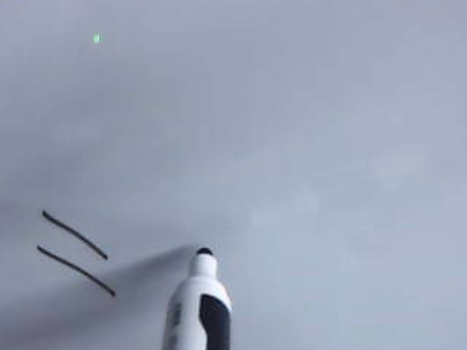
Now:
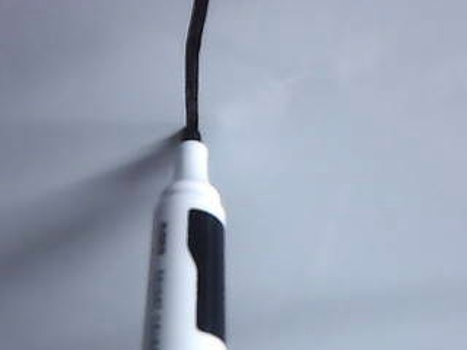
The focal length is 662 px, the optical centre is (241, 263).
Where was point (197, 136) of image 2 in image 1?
moved
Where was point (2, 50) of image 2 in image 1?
hidden
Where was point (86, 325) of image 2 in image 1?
out of view
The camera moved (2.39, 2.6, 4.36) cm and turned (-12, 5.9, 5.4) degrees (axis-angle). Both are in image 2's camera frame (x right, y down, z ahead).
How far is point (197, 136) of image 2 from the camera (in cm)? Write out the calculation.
In image 1: it moved, so can't triangulate
Depth ≈ 15.8 cm
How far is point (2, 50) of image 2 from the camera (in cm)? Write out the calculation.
In image 1: hidden, so can't triangulate
Depth ≈ 15.8 cm
